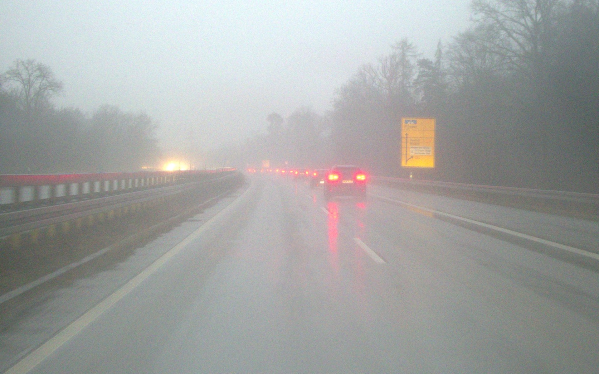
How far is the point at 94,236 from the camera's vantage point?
66.5 feet

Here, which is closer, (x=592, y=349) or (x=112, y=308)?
(x=592, y=349)

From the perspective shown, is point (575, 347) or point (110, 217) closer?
point (575, 347)

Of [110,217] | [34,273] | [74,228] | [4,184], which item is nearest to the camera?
[34,273]

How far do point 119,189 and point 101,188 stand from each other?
2.53 meters

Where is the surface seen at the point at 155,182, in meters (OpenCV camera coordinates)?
(-4.36, -0.01, 32.79)

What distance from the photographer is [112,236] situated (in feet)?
65.7

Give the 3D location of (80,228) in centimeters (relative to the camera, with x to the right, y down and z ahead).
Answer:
(-427, 88, 2102)

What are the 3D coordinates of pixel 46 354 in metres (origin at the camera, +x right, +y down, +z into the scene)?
(-2.02, 1.37, 8.60)

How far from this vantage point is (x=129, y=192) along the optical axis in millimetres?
27489

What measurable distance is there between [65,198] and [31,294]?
7537mm

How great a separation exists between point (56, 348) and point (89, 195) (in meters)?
13.4

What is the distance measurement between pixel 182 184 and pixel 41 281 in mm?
28462

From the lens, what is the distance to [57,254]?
16.3m

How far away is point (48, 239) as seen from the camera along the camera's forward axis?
1812cm

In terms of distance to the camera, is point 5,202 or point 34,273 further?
point 5,202

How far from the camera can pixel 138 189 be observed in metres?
29.0

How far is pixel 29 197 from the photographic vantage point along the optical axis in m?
16.8

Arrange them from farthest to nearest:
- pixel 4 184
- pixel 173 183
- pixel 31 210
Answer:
1. pixel 173 183
2. pixel 31 210
3. pixel 4 184

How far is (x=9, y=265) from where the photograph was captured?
1361 centimetres

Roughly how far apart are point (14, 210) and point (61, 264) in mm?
2094

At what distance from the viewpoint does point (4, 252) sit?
15.3m

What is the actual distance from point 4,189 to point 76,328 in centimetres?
624
